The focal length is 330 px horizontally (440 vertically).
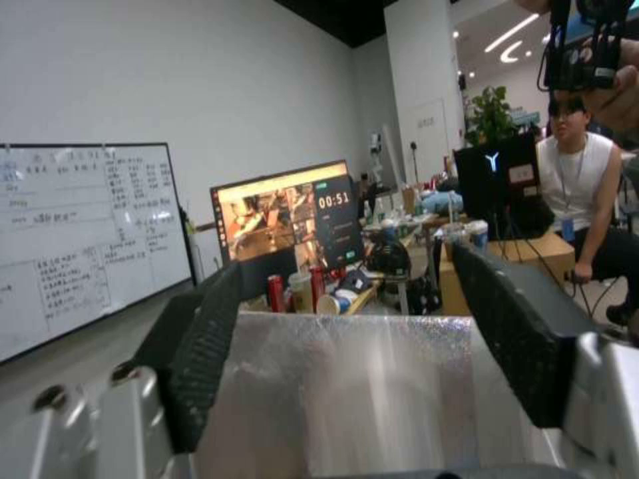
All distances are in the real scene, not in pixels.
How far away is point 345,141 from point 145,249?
3703 mm

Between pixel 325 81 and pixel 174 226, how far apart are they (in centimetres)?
324.3

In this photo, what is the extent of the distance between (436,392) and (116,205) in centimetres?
246.5

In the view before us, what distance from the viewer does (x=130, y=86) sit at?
243.0 centimetres

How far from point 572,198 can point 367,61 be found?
4276mm

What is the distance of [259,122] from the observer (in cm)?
363.5

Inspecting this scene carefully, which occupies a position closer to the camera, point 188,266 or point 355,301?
point 355,301

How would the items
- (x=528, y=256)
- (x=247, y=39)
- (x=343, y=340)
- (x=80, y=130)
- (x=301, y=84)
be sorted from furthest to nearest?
(x=301, y=84)
(x=247, y=39)
(x=80, y=130)
(x=528, y=256)
(x=343, y=340)

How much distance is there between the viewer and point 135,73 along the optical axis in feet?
8.093

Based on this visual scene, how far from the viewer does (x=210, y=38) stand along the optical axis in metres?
3.125

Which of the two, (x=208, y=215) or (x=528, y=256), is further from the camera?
(x=208, y=215)

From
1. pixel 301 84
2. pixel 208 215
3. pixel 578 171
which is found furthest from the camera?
pixel 301 84

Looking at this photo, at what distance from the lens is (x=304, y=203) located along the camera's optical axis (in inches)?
54.53

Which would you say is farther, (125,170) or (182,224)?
(182,224)

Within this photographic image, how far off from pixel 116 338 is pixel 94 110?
47.51 inches

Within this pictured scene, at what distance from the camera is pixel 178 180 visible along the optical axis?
271.2 centimetres

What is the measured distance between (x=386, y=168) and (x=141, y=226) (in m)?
3.695

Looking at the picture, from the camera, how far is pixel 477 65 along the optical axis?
5.218 meters

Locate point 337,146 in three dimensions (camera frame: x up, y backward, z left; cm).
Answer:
(115.3, -517.3, -31.6)

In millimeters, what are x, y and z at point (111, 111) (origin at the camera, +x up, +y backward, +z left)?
(703, -2298, 1475)

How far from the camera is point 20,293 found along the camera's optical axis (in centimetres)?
174.2

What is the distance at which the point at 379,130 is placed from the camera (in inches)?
211.59

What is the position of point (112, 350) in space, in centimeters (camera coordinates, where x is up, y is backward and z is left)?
(-57.9, -228.6, 145.7)
